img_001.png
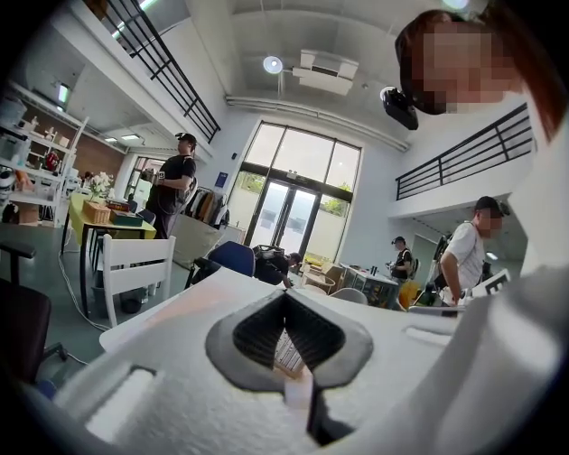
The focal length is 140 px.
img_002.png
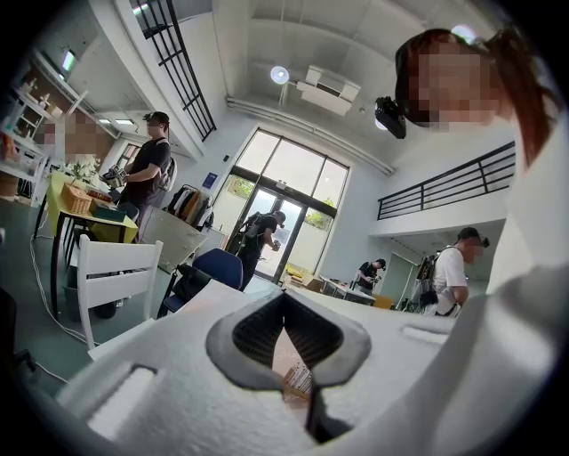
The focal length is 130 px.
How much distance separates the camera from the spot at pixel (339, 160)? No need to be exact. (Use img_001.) 3.9 m
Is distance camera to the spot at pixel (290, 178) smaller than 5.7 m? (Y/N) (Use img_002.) Y
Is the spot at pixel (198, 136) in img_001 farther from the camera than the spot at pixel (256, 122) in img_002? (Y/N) N
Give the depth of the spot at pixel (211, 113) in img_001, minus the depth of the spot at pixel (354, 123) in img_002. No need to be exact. -0.5 m
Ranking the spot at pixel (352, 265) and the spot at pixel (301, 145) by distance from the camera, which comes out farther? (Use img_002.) The spot at pixel (301, 145)
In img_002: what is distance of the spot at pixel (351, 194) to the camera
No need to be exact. 3.9 m
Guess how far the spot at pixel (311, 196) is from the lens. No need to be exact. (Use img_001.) 3.9 m
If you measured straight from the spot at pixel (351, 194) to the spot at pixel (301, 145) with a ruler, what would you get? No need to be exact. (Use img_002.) 2.4 m
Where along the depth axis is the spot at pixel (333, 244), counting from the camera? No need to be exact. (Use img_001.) 3.8 m
